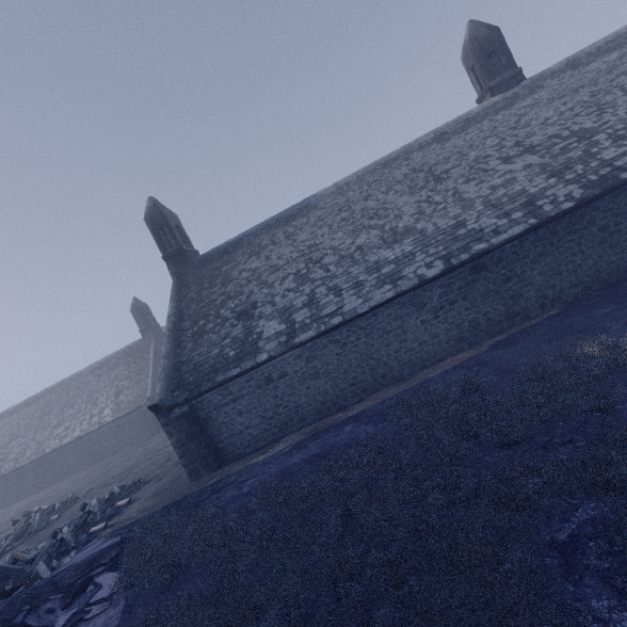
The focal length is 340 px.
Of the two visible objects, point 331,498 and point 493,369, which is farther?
point 493,369

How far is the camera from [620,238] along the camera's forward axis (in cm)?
1116

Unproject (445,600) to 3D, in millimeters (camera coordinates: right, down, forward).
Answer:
(1425, 3110, 3615)

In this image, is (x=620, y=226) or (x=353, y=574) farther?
(x=620, y=226)

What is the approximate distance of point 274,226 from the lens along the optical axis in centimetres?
1798

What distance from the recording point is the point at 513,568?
3.60m

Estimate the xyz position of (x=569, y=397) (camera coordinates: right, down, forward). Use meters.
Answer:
(4.63, 1.51, 6.05)

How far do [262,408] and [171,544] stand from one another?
5.41 metres

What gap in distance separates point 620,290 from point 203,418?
14.5 meters

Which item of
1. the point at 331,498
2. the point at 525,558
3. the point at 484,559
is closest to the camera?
the point at 525,558

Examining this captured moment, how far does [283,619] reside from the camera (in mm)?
4630

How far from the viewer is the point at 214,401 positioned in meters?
12.8

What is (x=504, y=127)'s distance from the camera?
51.0 feet

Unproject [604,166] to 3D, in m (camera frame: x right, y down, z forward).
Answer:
(9.96, -5.02, 11.58)

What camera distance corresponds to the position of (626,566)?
3.17 metres

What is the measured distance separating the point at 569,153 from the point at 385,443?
1291 centimetres

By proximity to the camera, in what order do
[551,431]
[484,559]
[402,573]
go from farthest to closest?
[551,431] → [402,573] → [484,559]

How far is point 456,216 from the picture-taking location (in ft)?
42.4

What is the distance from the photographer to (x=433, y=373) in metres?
11.2

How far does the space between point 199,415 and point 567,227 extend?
14520 millimetres

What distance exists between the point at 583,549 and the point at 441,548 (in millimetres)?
1522

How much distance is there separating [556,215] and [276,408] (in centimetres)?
1161

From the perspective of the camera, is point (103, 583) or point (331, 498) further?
point (103, 583)
